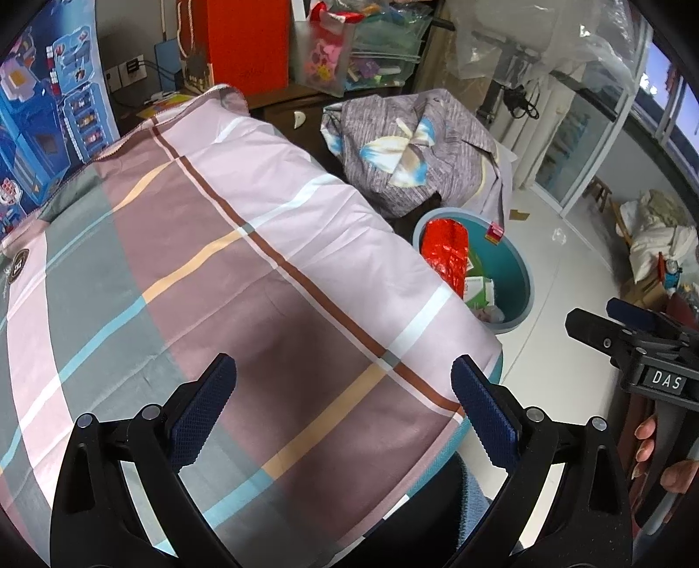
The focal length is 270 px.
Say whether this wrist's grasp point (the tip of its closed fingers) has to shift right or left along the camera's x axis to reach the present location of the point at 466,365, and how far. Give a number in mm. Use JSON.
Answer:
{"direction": "right", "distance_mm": 51}

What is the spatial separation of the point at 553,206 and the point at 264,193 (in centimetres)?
179.2

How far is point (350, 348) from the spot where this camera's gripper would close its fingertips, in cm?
9.7

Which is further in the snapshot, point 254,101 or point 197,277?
point 254,101

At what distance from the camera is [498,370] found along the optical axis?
226 mm

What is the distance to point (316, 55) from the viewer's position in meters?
0.46

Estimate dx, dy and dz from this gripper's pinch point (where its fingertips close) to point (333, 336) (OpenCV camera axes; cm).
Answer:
(-0.7, 1.1, 9.9)

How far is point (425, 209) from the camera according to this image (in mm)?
490

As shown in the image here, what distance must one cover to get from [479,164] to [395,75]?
39.5 cm

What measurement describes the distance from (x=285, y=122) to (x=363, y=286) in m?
0.53

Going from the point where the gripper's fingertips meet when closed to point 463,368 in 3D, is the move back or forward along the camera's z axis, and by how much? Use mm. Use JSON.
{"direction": "back", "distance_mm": 32}

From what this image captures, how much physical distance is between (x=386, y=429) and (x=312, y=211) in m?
0.24

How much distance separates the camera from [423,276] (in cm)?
26.9

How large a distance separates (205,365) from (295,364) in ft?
0.26

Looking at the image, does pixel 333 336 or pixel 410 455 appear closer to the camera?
pixel 410 455

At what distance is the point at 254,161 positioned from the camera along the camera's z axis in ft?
1.06

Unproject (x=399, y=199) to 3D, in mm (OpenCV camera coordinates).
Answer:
(100, -146, 441)

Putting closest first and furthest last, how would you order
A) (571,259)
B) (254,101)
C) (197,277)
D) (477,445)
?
(197,277) < (254,101) < (477,445) < (571,259)

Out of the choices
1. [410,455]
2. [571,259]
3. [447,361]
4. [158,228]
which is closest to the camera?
[410,455]

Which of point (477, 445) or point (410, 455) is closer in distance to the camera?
point (410, 455)

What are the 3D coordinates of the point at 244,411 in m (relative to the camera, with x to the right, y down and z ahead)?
(-0.077, 0.101, 0.187)

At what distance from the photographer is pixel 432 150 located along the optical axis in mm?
425

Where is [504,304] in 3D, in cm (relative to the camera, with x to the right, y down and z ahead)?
(29.9, 3.8, 42.5)

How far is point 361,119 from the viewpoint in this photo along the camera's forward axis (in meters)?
0.45

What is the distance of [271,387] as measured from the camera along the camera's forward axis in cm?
20.0

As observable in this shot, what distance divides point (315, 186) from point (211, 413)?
28.4 cm

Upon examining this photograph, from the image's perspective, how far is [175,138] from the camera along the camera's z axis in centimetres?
36.2
